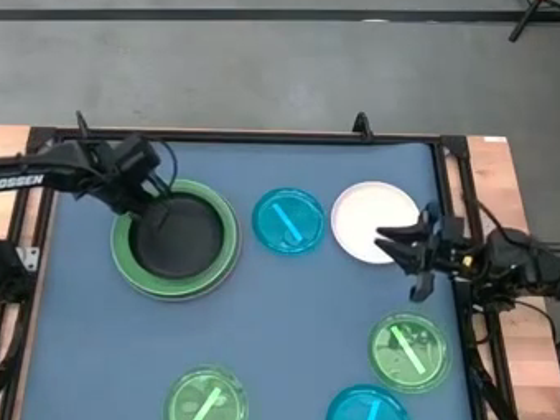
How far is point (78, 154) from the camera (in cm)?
81.0
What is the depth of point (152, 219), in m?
0.945
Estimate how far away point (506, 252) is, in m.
0.778
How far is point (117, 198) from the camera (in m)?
0.918
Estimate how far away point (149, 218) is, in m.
0.947
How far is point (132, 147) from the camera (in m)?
0.849
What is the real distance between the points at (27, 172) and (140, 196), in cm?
25.6
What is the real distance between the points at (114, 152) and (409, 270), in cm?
52.3
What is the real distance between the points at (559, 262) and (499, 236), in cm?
16.2
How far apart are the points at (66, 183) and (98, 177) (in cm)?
4.8
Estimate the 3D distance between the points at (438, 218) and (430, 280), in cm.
13.6
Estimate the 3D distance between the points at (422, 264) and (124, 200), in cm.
52.1
